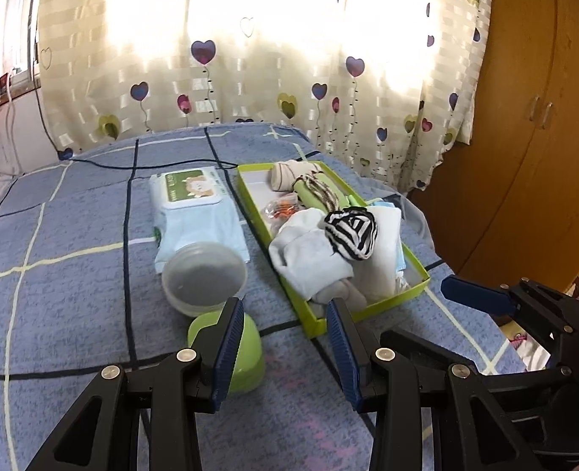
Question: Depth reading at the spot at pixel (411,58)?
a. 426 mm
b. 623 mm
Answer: b.

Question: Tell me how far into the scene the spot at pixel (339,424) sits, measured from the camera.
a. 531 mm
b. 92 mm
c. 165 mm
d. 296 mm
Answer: c.

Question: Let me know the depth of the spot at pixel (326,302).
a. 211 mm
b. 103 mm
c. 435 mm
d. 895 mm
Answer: a.

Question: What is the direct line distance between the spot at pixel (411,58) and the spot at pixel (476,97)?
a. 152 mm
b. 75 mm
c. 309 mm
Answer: c.

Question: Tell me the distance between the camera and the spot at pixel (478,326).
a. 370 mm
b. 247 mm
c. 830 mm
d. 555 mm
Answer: b.

